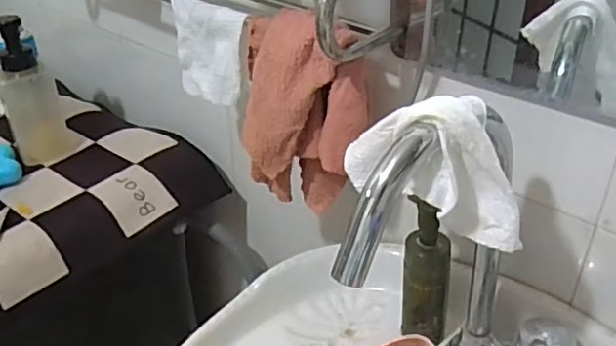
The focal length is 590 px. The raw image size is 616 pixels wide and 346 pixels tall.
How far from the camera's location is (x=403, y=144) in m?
0.399

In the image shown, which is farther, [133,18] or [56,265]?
[133,18]

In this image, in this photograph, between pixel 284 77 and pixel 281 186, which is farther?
pixel 281 186

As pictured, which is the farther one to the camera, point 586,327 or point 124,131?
point 124,131

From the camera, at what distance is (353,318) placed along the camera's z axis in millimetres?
688

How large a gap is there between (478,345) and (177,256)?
490 millimetres

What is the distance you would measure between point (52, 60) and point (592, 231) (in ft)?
3.123

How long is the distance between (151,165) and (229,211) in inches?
5.59

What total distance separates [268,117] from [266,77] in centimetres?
3.9

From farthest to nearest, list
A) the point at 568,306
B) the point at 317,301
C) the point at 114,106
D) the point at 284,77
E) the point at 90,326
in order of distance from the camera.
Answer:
the point at 114,106 > the point at 90,326 > the point at 317,301 > the point at 568,306 > the point at 284,77

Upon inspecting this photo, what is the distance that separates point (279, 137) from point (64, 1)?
2.277 feet

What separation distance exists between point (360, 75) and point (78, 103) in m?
0.568

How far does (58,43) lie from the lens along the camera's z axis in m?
1.082

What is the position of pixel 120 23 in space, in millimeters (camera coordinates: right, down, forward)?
(-299, -238, 934)

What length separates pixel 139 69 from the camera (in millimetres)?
1057

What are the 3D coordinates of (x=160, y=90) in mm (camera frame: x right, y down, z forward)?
(-262, -147, 1044)

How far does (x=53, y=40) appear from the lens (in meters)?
1.083

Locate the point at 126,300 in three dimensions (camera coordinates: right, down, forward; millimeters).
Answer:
(-270, 190, 881)

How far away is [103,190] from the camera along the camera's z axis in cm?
77.5

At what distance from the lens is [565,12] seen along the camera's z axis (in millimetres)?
596

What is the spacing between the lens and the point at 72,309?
32.32 inches

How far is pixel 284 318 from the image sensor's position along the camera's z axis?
0.688m

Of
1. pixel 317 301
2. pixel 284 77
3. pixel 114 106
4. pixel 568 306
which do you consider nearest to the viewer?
pixel 284 77
